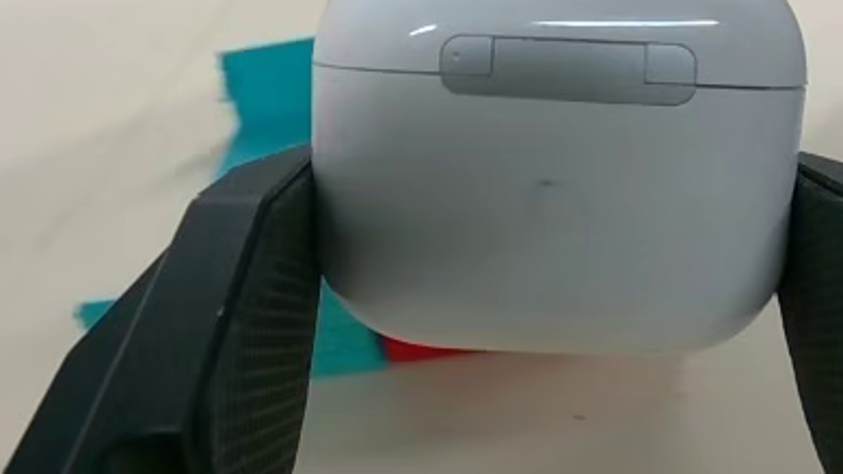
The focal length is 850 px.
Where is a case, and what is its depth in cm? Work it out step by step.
Pixel: (554, 167)
Edge pixels: (311, 135), (797, 155)
Apparent size = sqrt((797 - 311)^2 + (155 - 135)^2) = 486 px
Physical size ≈ 5.2 cm
Distance from the camera = focal length * physical size / apparent size = 850 * 5.2 / 486 = 9.1 cm
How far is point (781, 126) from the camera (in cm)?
8.7
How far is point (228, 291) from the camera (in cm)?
6.9
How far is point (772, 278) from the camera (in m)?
0.092
